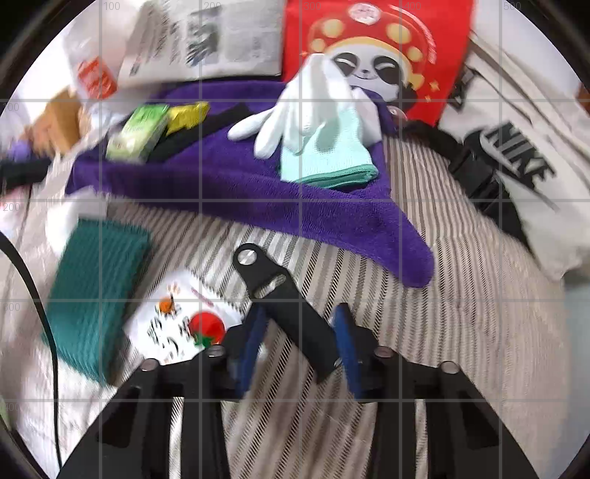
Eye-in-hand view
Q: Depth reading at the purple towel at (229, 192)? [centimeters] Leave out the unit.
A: 13.7
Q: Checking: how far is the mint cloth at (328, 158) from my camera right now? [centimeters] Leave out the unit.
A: 14.6
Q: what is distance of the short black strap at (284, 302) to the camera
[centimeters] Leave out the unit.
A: 12.5
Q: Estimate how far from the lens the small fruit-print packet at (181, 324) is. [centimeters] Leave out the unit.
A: 11.5
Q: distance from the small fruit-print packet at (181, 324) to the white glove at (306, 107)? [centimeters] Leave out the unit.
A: 15.8
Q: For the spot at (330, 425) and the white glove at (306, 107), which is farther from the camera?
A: white glove at (306, 107)
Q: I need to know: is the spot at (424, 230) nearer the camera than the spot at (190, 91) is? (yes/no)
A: yes
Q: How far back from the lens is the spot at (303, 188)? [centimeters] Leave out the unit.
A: 12.6
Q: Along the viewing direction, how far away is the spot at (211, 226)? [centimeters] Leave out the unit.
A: 15.5
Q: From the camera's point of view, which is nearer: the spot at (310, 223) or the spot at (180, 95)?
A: spot at (310, 223)
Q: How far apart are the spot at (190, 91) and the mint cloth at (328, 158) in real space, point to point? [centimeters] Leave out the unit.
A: 27.8
